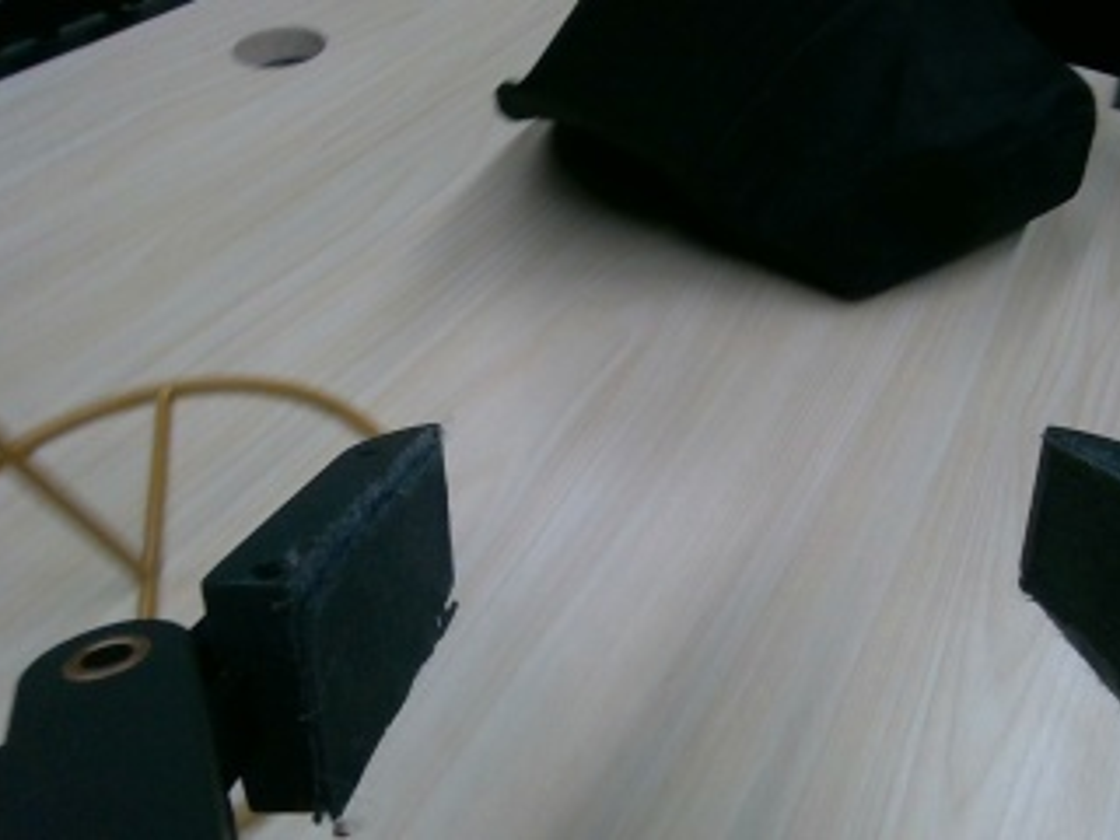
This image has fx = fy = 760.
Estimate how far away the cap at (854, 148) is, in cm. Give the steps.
True span: about 19.2 cm
Endpoints: (610, 148), (1086, 148)
Apparent span = 1086 - 610 = 476 px
Depth = focal length * true span / apparent span = 760 * 19.2 / 476 = 30.7 cm
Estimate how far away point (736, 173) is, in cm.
29.0
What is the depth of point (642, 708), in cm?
20.8
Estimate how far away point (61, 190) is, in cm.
33.1
